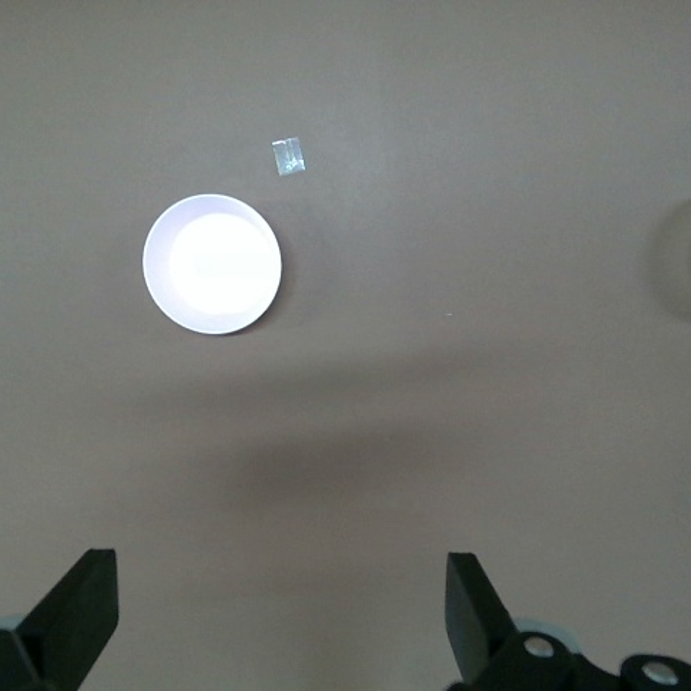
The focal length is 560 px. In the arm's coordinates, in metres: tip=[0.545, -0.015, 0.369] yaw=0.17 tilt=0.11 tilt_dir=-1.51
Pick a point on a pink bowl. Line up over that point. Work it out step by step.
Pink bowl: pixel (212, 265)
Spot straight below the gripper: (313, 339)
Offset right in the image ≈ -0.093 m
Offset up in the image ≈ 0.073 m
Image right, in the arm's axes = (cos(yaw), sin(yaw)) = (cos(0.17), sin(0.17)) = (0.986, 0.169)
Image up, in the arm's axes = (-sin(yaw), cos(yaw)) = (-0.169, 0.986)
Move = offset right · image right + offset up · image up = -0.093 · (0.986, 0.169) + 0.073 · (-0.169, 0.986) = (-0.104, 0.056) m
Target = tip + move = (0.545, -0.015) + (-0.104, 0.056) = (0.441, 0.041) m
Distance to move = √((-0.104)² + 0.056²) = 0.118 m
Already lined up (within 0.02 m)? 0.118 ≥ 0.02, so no
